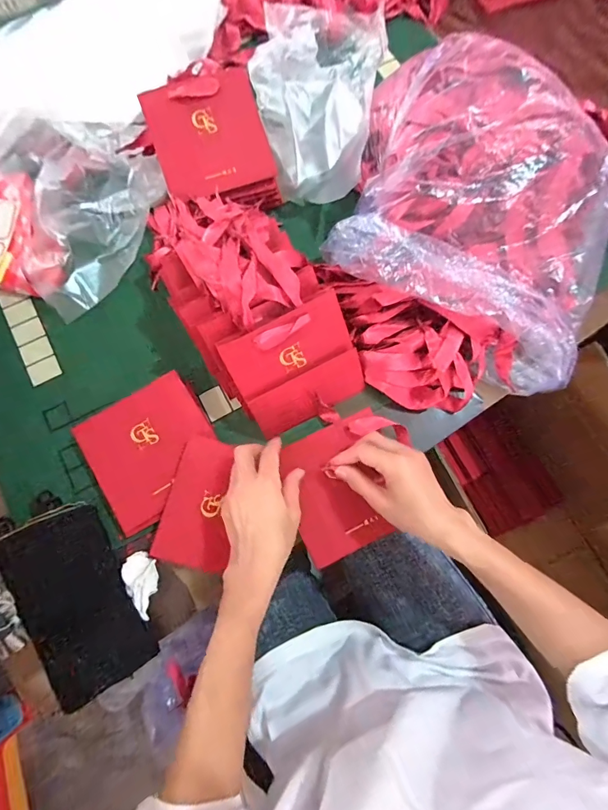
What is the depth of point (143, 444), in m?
0.441
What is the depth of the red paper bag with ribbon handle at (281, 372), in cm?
42.8
